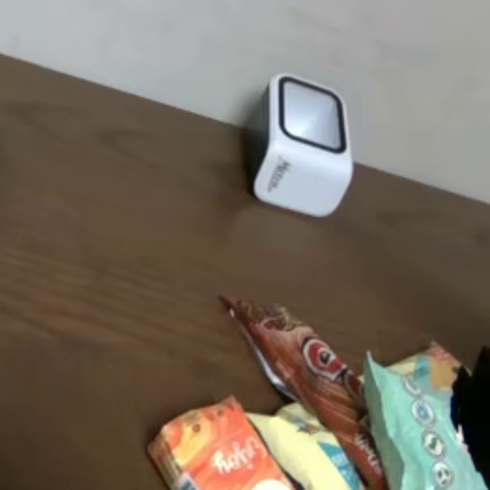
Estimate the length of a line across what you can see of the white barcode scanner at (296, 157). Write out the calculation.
Actual span ≈ 13.2 cm
Endpoints: (281, 207), (319, 85)
Span in the image = √((319 - 281)² + (207 - 85)²) = 128 px
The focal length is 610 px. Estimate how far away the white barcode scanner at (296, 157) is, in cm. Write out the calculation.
Depth = focal length × actual span / span in the image = 610 × 13.2 / 128 = 62.9 cm
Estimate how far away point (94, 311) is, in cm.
39.5
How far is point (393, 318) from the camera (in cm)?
50.3
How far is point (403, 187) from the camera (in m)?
0.708
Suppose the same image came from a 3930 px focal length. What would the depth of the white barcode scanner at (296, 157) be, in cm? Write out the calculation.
Depth = focal length × actual span / span in the image = 3930 × 13.2 / 128 = 405.3 cm
